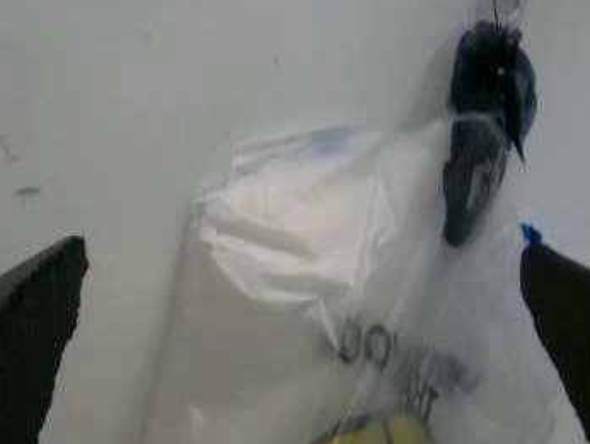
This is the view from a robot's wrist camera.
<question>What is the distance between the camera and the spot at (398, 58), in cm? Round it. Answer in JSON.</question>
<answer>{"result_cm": 35}</answer>
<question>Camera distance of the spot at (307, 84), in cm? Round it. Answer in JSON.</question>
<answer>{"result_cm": 33}</answer>
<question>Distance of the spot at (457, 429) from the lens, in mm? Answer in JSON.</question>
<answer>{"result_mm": 391}</answer>
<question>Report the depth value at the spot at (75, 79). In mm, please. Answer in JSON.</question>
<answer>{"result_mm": 284}</answer>
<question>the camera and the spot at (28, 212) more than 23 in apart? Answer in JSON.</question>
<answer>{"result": false}</answer>
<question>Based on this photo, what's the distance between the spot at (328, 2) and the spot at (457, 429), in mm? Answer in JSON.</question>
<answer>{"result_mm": 233}</answer>
